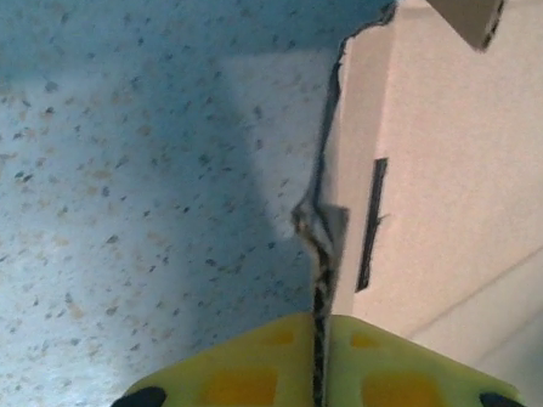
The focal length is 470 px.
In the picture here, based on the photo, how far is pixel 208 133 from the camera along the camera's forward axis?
6.52 inches

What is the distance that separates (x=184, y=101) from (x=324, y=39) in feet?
0.210

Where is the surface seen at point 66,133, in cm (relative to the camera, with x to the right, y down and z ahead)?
(-6.0, -2.1, 14.3)

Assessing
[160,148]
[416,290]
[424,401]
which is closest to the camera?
[424,401]

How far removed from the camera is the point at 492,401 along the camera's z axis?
0.060m

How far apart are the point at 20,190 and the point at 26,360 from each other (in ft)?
0.168

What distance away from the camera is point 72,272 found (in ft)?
0.498

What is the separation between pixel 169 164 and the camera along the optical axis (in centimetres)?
16.1

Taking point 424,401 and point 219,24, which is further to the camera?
point 219,24

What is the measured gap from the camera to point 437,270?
21.4cm

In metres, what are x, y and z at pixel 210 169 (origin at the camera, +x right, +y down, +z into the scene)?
(-0.021, -0.012, 0.169)

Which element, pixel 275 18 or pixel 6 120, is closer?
pixel 6 120

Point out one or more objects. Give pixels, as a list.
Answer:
- paper box (509, 145)

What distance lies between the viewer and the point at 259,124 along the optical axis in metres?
0.175

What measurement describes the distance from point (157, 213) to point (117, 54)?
0.052 metres

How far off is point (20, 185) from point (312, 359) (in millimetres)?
106

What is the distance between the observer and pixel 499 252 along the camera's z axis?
240mm

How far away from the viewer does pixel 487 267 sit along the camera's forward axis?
23.7 cm
